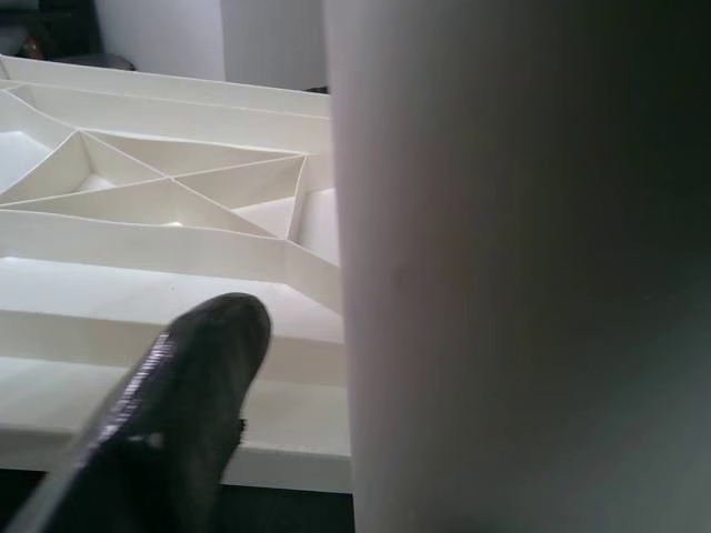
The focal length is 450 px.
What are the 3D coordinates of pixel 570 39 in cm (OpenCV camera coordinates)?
(2.1, -2.2, 4.4)

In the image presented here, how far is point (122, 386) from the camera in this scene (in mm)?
65

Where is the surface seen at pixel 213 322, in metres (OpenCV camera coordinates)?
(-0.024, 0.011, 0.077)

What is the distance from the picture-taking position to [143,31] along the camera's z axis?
32.45 inches

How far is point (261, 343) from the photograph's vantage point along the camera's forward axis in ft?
0.289

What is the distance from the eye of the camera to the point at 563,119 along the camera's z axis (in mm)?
44

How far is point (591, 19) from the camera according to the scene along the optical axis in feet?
0.143

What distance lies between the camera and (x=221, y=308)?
0.083 m

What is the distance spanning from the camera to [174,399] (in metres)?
0.063

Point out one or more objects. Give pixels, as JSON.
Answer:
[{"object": "tabletop ribs", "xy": [167, 199]}, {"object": "leg", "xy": [500, 279]}]

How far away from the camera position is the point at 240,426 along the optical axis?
0.272ft
